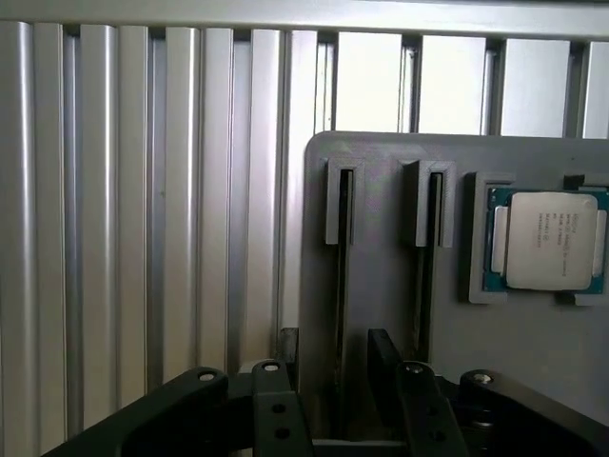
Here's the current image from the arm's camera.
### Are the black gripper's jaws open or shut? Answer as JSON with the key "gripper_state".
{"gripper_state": "open"}

### Give me the depth of point (351, 42). Answer in centimeters. Number only.
17.6

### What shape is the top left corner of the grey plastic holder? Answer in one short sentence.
The corner is rounded.

### What's the distance to the grey holder seen at (380, 238) from the camera position in centimeters? Number only.
17.4

### Depth ordering question: the processor chip seen at (548, 238) in front of point (263, 410) relative to the camera? (Y/N)
N.

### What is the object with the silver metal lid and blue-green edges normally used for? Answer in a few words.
Running a computer's calculations

### What's the depth to the slatted aluminium bench seen at (143, 238) in centimeters? Number only.
18.2

